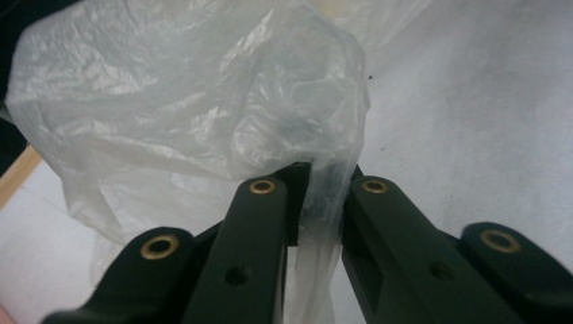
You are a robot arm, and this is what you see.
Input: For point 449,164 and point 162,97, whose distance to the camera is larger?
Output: Point 162,97.
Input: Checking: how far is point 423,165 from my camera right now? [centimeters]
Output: 16.3 centimeters.
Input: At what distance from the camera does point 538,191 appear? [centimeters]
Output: 13.8 centimeters.
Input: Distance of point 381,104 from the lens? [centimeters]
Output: 19.3 centimeters.
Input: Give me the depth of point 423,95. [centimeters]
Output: 18.5 centimeters.
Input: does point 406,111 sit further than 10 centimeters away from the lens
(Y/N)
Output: Y.
